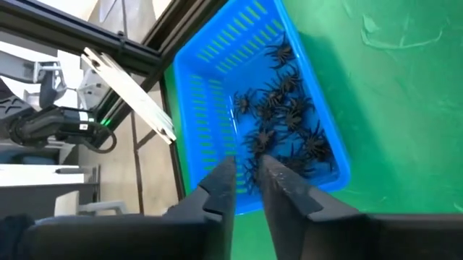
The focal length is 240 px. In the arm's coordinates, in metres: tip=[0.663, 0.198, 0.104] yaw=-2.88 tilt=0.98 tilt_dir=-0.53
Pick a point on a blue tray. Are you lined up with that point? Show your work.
Blue tray: pixel (222, 65)
Going straight down, the gripper lands at: (328, 178)
Error right in the image ≈ -0.085 m
Error up in the image ≈ 0.114 m
Image right, in the arm's axes = (cos(yaw), sin(yaw)) = (cos(-2.88), sin(-2.88)) = (-0.966, -0.259)
Image up, in the arm's axes = (-sin(yaw), cos(yaw)) = (0.259, -0.966)
Move = error right × image right + error up × image up = -0.085 × (-0.966, -0.259) + 0.114 × (0.259, -0.966) = (0.112, -0.088) m
Target = tip + move = (0.663, 0.198) + (0.112, -0.088) = (0.775, 0.110) m
Length of the move = √(0.112² + (-0.088)²) = 0.142 m
Lined up (within 0.02 m)? 0.142 ≥ 0.02, so no
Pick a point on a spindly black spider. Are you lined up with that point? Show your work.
Spindly black spider: pixel (241, 100)
Going straight down, the gripper lands at: (328, 178)
Error right in the image ≈ -0.073 m
Error up in the image ≈ 0.078 m
Image right, in the arm's axes = (cos(yaw), sin(yaw)) = (cos(-2.88), sin(-2.88)) = (-0.966, -0.259)
Image up, in the arm's axes = (-sin(yaw), cos(yaw)) = (0.259, -0.966)
Move = error right × image right + error up × image up = -0.073 × (-0.966, -0.259) + 0.078 × (0.259, -0.966) = (0.091, -0.056) m
Target = tip + move = (0.663, 0.198) + (0.091, -0.056) = (0.754, 0.142) m
Length of the move = √(0.091² + (-0.056)²) = 0.107 m
Lined up (within 0.02 m)? 0.107 ≥ 0.02, so no
